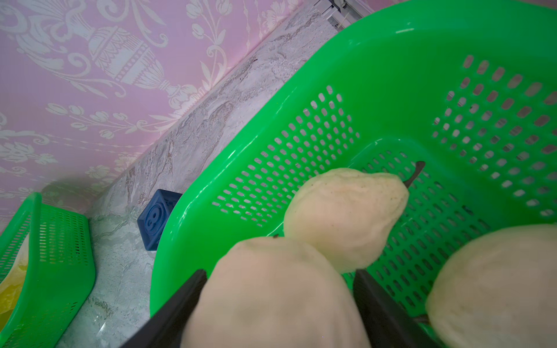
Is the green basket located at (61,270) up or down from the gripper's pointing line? down
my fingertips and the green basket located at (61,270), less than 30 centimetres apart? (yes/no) no
